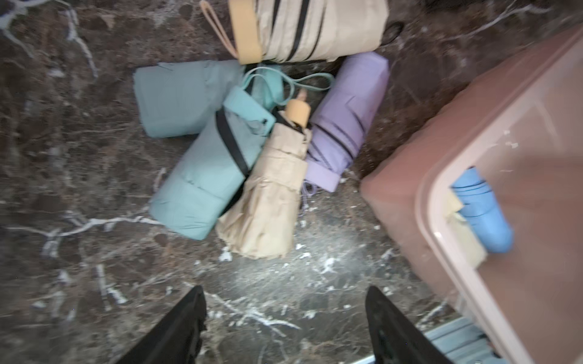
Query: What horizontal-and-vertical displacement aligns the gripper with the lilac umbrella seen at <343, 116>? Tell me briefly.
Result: Correction is 6.7 centimeters right and 4.5 centimeters up.
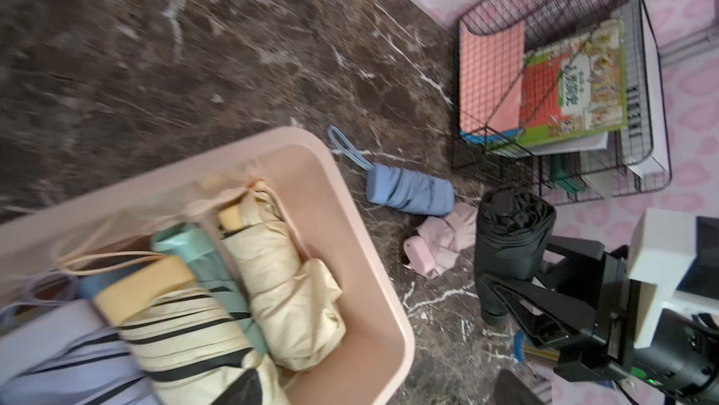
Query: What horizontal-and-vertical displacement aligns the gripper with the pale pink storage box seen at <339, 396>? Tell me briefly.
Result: Correction is 3.4 centimeters left and 14.4 centimeters down.
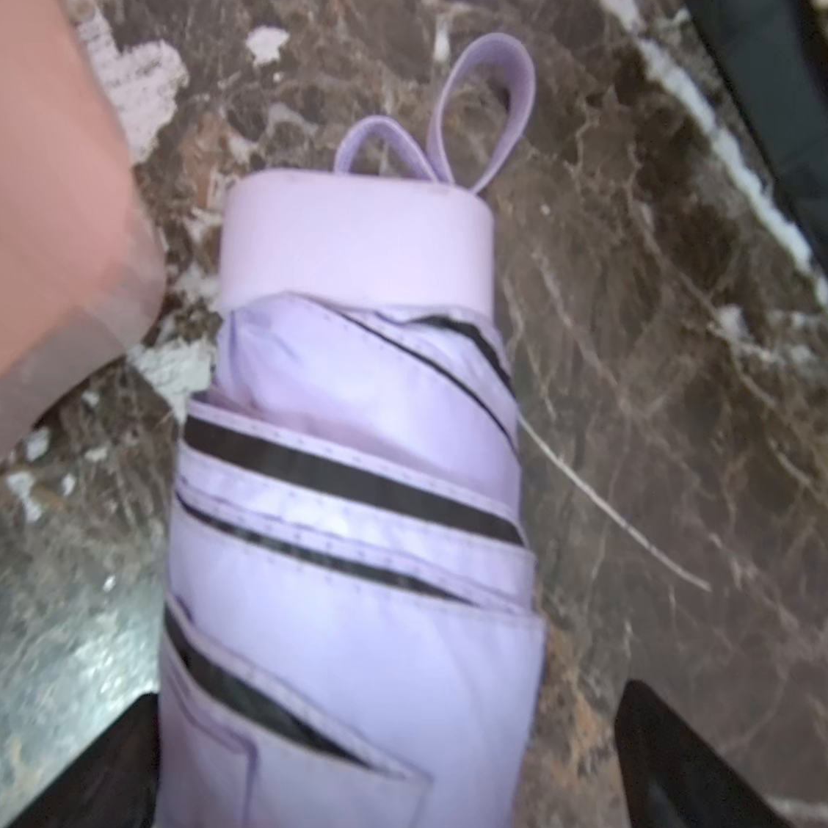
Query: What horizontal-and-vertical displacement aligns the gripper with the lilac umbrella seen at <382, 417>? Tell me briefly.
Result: Correction is 0.3 centimeters left and 5.7 centimeters up.
